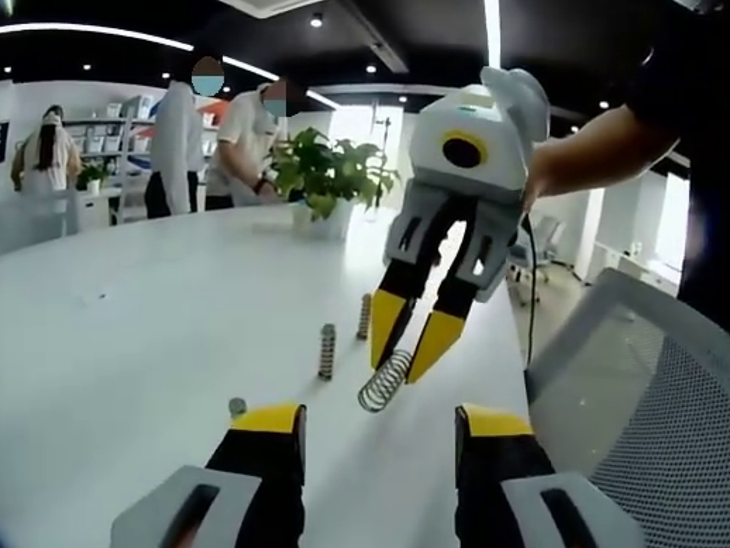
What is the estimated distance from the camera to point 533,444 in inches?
2.74

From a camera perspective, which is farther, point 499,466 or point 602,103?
point 602,103

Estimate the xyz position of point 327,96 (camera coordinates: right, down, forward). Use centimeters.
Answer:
(-82.7, -365.1, 532.8)

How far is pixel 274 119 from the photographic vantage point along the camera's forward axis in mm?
1401

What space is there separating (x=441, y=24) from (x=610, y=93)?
2.61 metres

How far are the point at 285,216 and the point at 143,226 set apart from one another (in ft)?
1.98

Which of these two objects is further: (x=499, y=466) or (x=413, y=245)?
(x=413, y=245)

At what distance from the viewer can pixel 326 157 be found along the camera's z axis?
0.80 metres

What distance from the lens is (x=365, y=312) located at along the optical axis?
1.172ft

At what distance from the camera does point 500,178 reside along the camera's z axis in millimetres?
155

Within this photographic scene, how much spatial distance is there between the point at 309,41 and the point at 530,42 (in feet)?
9.75

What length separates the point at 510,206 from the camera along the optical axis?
0.17 m

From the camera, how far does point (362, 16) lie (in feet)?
7.88

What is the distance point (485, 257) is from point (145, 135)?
5.49 m

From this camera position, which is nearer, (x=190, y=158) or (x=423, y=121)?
(x=423, y=121)

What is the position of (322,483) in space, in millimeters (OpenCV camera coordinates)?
(-32, 144, 167)

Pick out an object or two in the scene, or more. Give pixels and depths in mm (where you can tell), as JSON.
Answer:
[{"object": "grey mesh chair", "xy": [675, 413]}, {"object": "potted plant", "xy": [330, 173], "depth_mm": 809}, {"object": "stub", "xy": [236, 407], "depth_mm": 157}]

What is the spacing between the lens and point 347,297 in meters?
0.49
